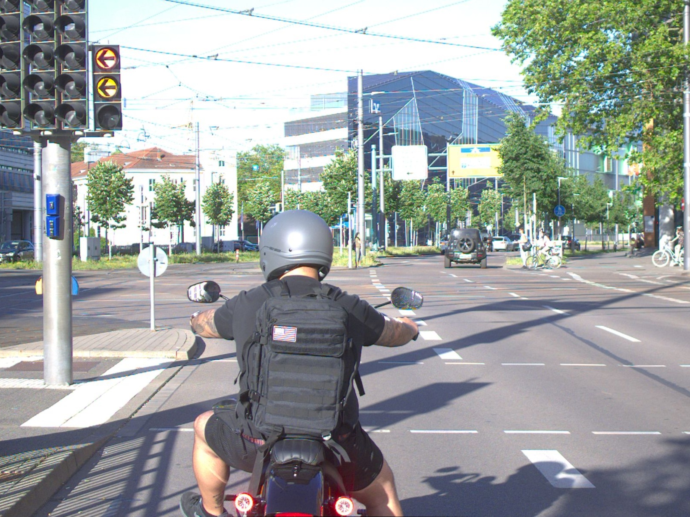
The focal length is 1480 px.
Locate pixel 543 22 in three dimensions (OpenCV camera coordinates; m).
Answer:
(8.72, -10.31, 64.96)

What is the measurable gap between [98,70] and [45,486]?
6305 millimetres

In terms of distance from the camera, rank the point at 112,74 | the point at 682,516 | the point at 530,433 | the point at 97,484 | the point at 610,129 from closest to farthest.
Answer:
the point at 682,516
the point at 97,484
the point at 530,433
the point at 112,74
the point at 610,129

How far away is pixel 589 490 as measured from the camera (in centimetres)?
888

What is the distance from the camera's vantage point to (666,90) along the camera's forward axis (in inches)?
2546

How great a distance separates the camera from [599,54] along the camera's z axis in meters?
67.7

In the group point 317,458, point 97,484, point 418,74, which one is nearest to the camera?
point 317,458

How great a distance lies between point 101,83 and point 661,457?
21.0 ft

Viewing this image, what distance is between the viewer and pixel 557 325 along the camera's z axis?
23.7m

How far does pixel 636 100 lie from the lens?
69601 mm

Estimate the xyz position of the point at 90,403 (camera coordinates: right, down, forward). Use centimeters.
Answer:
(-219, 125, 1274)

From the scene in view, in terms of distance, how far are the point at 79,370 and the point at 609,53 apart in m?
50.6

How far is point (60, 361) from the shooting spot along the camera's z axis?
1671cm

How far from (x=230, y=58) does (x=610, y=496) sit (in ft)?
82.4

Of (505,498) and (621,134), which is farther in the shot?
(621,134)

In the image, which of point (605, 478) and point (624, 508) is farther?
point (605, 478)

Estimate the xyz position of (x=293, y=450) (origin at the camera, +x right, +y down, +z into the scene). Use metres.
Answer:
(-0.18, 0.65, 5.07)

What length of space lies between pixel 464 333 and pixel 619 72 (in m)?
43.3

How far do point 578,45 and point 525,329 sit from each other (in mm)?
49221

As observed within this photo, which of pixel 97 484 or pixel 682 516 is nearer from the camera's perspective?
pixel 682 516

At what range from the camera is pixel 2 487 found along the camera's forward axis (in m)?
8.07

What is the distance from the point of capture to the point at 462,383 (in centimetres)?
1510

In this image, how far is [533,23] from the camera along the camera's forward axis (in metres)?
66.6
